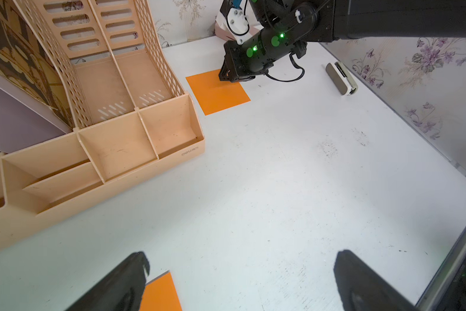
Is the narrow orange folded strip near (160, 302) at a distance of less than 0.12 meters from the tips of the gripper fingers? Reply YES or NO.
NO
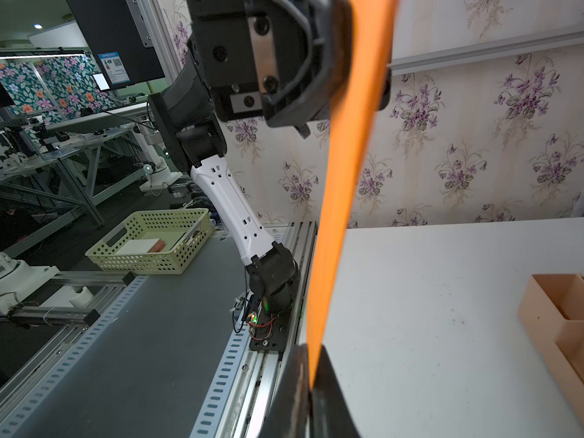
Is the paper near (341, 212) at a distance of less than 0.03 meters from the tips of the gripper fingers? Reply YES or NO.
NO
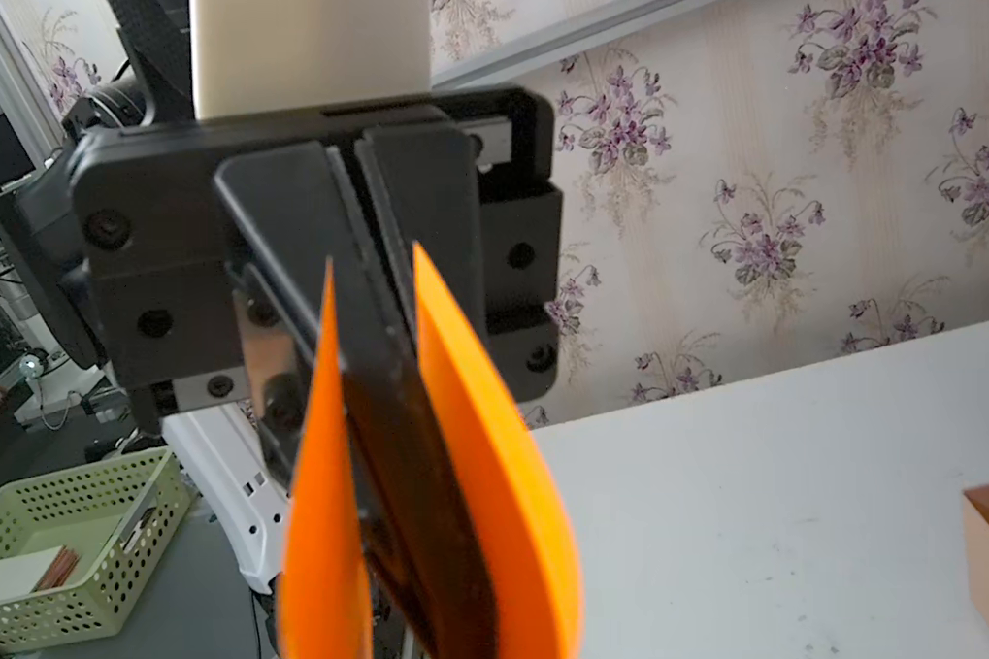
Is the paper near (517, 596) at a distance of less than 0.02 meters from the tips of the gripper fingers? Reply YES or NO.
NO
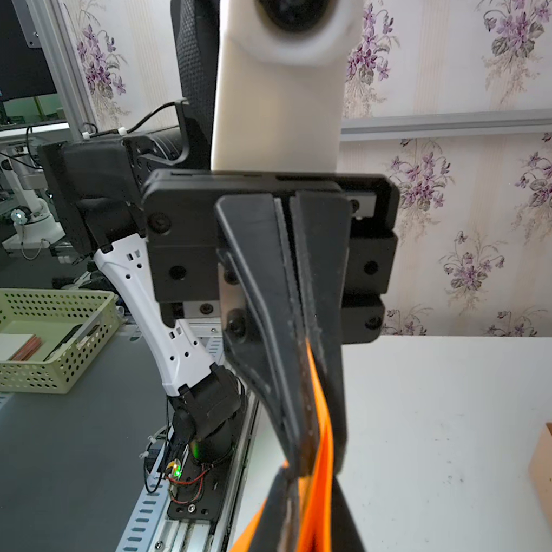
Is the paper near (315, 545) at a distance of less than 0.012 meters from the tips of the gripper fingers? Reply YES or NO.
NO
